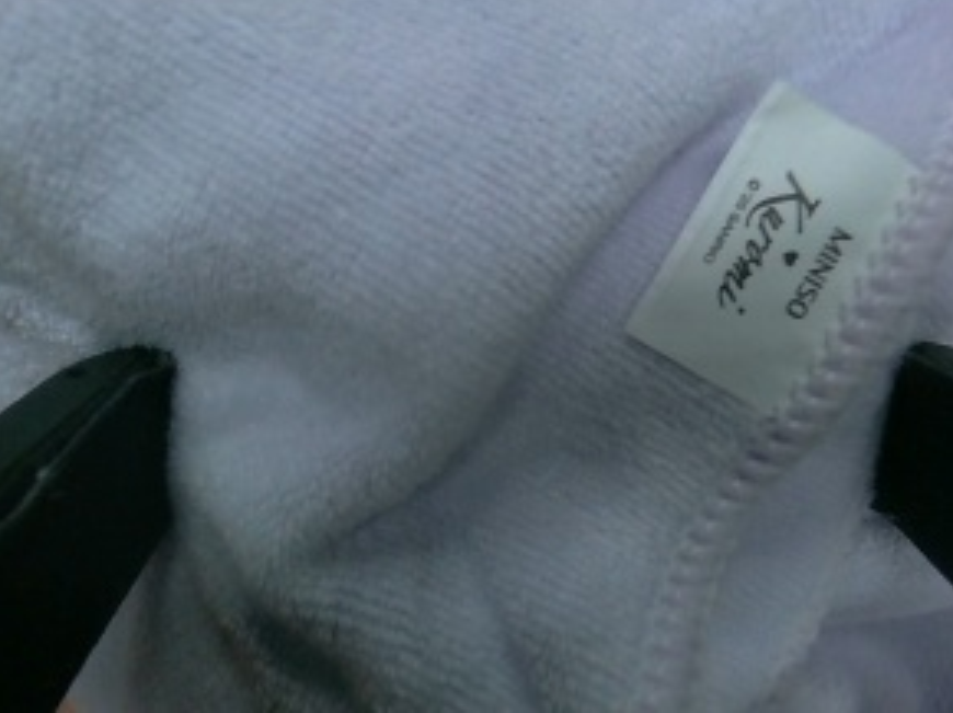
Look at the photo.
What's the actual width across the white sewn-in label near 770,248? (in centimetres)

2

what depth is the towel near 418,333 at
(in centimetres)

8

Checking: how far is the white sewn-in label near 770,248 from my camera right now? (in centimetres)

8

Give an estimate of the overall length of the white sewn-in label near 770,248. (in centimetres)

4

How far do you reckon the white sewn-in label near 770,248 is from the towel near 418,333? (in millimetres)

43

